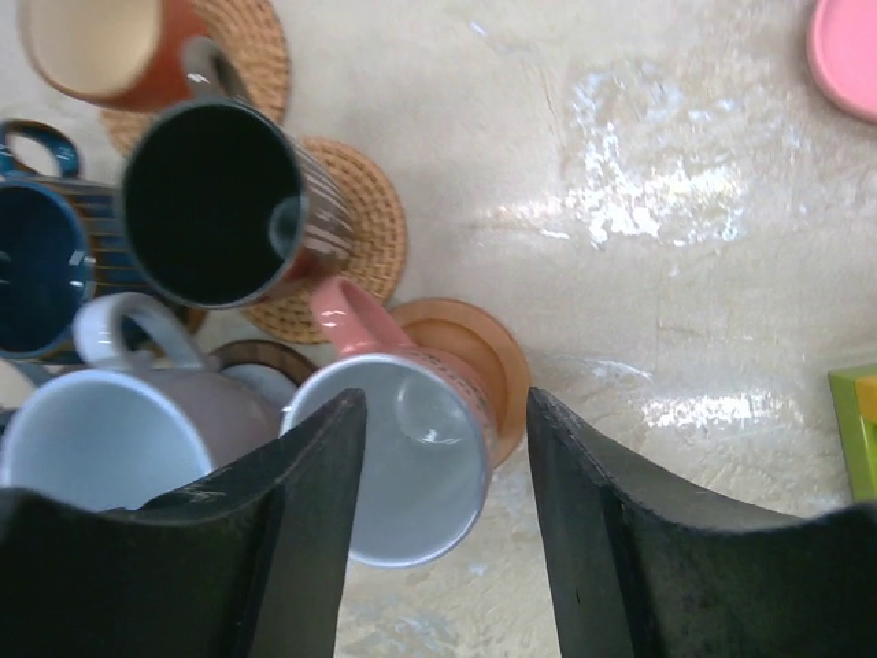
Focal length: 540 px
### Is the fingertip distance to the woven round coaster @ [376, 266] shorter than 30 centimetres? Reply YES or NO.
YES

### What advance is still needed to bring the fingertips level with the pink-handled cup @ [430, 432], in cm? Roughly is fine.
4 centimetres

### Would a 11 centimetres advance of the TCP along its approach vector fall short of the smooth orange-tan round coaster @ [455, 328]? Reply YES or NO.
NO

